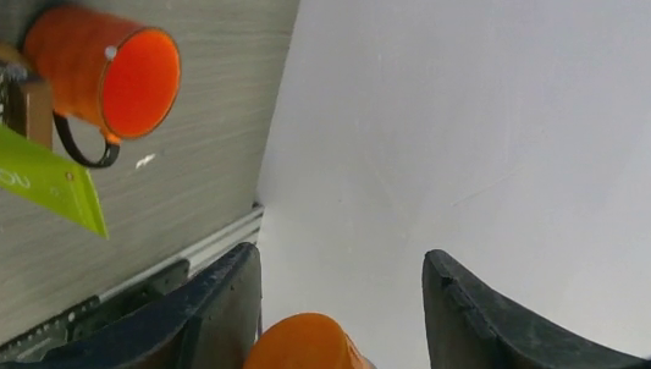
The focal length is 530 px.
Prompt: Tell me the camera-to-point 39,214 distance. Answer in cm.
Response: 48.1 cm.

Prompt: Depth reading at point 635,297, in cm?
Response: 72.1 cm.

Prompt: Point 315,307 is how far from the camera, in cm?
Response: 91.9 cm.

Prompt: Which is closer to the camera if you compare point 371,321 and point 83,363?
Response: Point 83,363.

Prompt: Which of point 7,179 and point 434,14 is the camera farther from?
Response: Point 434,14.

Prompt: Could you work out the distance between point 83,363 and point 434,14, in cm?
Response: 73.5 cm.

